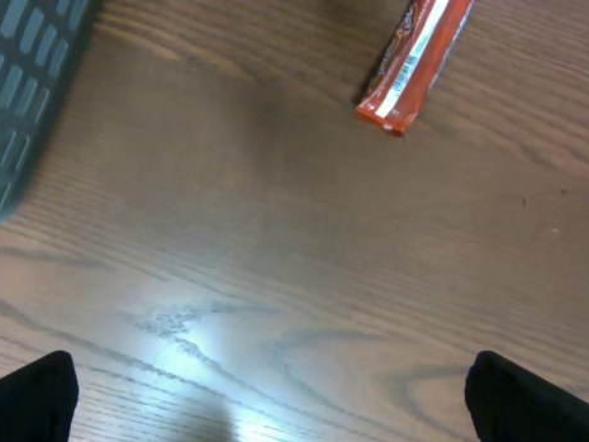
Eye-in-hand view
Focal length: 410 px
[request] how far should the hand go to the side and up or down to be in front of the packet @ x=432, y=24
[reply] Right by 5.1 inches, up by 3.0 inches
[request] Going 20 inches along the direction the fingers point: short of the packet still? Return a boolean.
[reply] False
